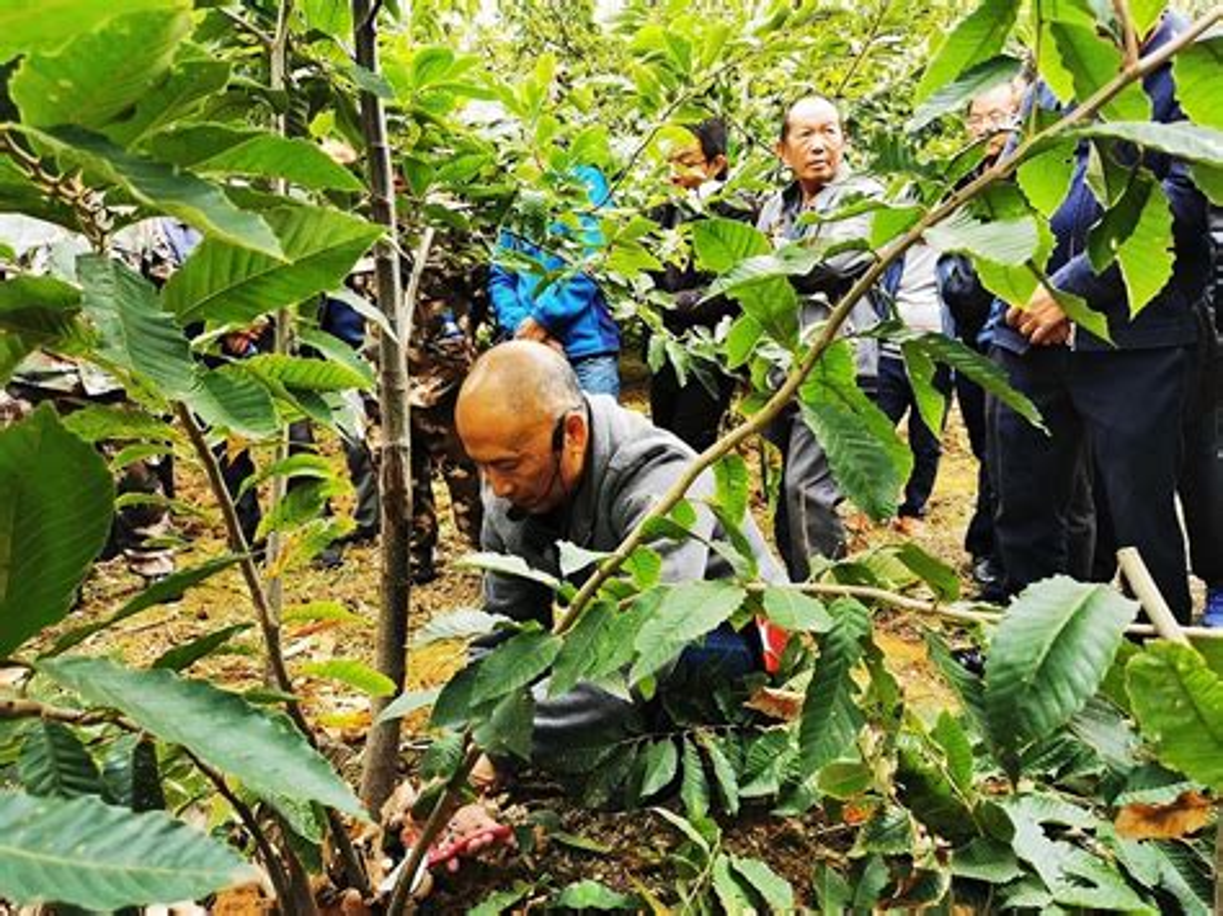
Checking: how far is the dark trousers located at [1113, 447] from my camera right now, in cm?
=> 380.8
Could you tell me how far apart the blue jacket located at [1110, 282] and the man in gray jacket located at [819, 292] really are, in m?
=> 0.998
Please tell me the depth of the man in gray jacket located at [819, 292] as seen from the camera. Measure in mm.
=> 4452
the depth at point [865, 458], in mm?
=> 2278
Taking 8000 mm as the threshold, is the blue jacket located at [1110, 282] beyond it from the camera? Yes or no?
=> no
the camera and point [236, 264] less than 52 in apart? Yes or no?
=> no
